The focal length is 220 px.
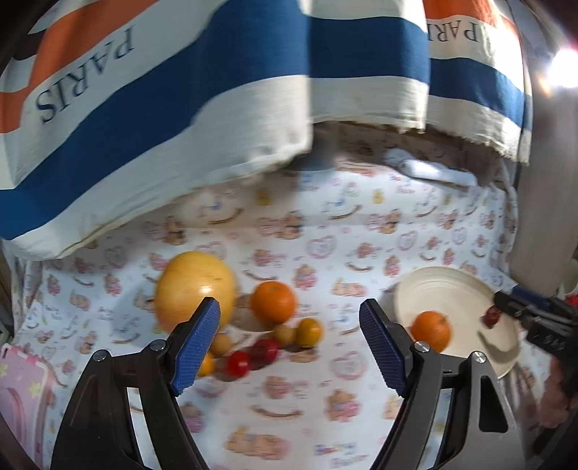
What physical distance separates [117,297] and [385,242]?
375mm

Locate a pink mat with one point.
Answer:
[22,391]

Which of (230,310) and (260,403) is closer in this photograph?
(260,403)

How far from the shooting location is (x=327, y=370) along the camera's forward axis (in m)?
0.181

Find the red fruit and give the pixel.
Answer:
(491, 318)

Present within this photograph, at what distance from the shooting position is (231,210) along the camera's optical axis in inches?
8.74

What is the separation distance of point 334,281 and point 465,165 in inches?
13.49

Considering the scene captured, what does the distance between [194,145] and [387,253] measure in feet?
0.893

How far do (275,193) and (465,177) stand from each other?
0.906 feet

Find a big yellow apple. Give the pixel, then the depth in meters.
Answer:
(195, 289), 0.168 meters

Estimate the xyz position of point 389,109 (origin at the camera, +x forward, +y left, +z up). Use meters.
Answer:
(0.150, -0.086, 0.112)

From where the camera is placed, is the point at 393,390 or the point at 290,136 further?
the point at 393,390

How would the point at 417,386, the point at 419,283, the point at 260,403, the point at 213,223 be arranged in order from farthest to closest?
the point at 419,283, the point at 213,223, the point at 260,403, the point at 417,386

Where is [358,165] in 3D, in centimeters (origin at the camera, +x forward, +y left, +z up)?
(26.7, -9.3, 9.9)

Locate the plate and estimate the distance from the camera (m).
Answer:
(459,289), 0.254 m

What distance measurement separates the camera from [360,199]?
240 millimetres

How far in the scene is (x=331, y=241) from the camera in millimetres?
267

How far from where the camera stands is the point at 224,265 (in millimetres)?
210

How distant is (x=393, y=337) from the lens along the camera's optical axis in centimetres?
7.6

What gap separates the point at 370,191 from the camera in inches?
9.39

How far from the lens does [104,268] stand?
0.219 meters
